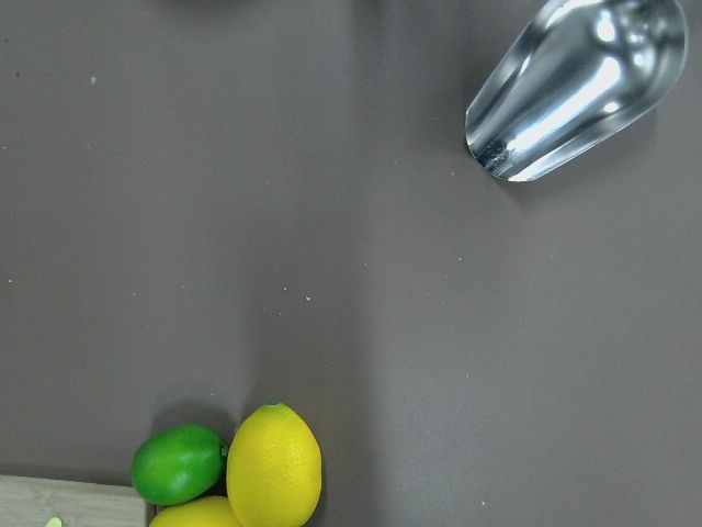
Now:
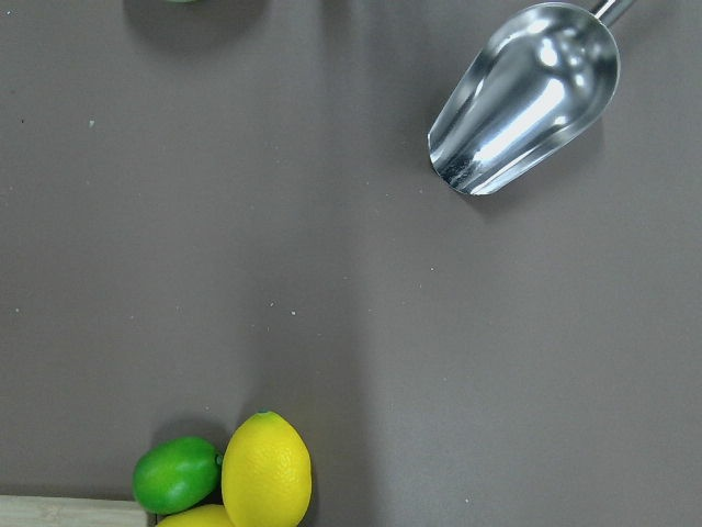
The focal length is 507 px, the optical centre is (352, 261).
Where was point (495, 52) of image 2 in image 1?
[546, 23]
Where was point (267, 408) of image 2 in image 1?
[276, 399]
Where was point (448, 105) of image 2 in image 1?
[489, 81]
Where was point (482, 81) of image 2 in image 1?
[529, 56]
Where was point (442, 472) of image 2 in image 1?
[458, 473]
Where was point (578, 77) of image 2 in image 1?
[637, 56]
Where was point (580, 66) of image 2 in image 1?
[641, 44]
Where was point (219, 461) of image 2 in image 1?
[225, 453]
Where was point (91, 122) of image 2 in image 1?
[93, 79]
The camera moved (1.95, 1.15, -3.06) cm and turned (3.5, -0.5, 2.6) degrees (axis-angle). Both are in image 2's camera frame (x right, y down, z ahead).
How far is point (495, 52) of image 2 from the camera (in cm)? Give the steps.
In image 1: (546, 23)
Lens distortion: small
Without the rotation = (546, 23) rotated by (-3.5, 0.5, -2.6) degrees = (536, 51)
Disparity in x = 536 - 495 = 41 px
Pixels from centre = 536 - 352 = 184 px
Depth = (focal length * move right - pixels from centre * move ahead) / disparity = (507 * 1.95 - 184 * (-3.06)) / 41 = (988.65 - (-563.04)) / 41 = 1551.69 / 41 = 37.8 cm
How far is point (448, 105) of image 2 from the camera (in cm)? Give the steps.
In image 1: (489, 81)
Lens distortion: small
Without the rotation = (489, 81) rotated by (-3.5, 0.5, -2.6) degrees = (484, 109)
Disparity in x = 484 - 448 = 36 px
Pixels from centre = 484 - 352 = 132 px
Depth = (focal length * move right - pixels from centre * move ahead) / disparity = (507 * 1.95 - 132 * (-3.06)) / 36 = (988.65 - (-403.92)) / 36 = 1392.57 / 36 = 38.7 cm
